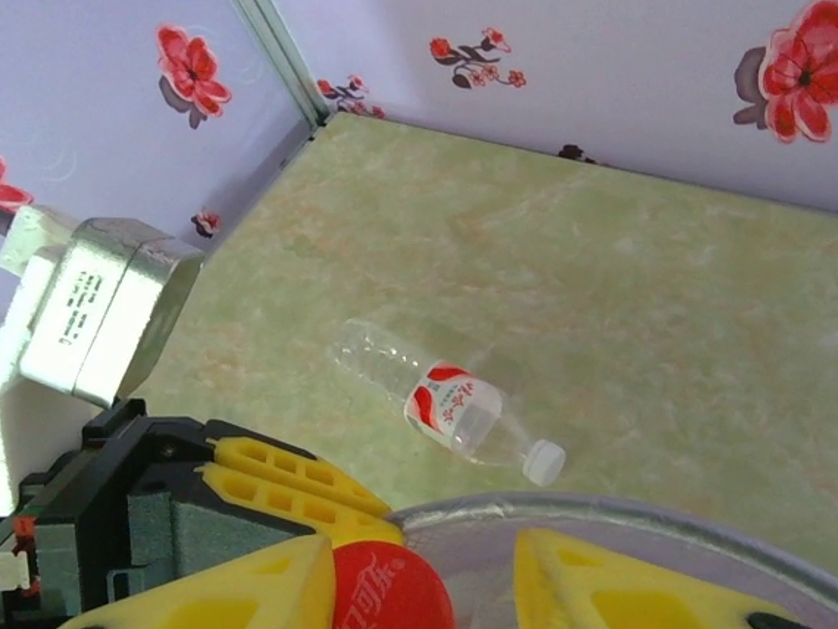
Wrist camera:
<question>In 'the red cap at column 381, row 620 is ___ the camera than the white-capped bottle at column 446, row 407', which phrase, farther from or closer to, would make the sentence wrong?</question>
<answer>farther from</answer>
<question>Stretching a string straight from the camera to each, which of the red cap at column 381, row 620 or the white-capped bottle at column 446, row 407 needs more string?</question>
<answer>the white-capped bottle</answer>
